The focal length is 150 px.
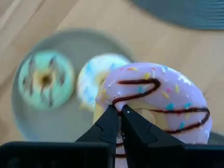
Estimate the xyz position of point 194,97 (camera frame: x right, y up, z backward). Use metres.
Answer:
(0.056, -0.009, -0.107)

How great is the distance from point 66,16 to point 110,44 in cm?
9.4

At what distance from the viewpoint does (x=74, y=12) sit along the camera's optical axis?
0.263 meters

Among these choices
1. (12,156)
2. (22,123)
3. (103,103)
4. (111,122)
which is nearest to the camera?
(12,156)

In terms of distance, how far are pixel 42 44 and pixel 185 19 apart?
0.237m

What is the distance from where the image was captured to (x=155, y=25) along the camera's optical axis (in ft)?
0.858

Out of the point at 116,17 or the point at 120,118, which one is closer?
the point at 120,118

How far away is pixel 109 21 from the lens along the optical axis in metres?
0.262

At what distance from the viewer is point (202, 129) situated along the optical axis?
10.8 cm

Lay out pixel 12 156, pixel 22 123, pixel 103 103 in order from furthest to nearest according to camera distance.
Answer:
pixel 22 123, pixel 103 103, pixel 12 156

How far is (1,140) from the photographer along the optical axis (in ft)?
0.807

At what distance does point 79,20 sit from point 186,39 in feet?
0.605

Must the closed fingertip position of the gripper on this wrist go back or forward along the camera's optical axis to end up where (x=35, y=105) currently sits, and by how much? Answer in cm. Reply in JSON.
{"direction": "forward", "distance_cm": 10.2}

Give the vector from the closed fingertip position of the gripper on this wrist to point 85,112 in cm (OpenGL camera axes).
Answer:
(-4.6, -2.6, -13.8)

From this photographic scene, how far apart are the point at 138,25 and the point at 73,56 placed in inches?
4.82

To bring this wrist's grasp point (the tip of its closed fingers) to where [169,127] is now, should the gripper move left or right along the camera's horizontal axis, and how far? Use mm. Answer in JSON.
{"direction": "right", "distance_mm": 39}

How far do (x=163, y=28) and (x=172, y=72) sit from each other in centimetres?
18.0

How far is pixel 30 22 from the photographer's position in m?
0.261

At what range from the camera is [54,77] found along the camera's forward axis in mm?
224

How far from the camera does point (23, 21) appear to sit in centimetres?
26.1

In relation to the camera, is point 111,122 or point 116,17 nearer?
point 111,122

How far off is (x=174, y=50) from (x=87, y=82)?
0.155 m

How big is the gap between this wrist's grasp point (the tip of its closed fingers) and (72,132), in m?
0.159

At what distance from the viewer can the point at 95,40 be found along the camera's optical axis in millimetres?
256

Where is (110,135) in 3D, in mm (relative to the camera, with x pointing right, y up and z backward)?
(-1, -22, -63)

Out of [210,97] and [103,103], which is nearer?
[103,103]

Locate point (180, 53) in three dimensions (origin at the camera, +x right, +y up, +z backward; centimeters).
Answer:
(11.2, 5.0, -26.0)
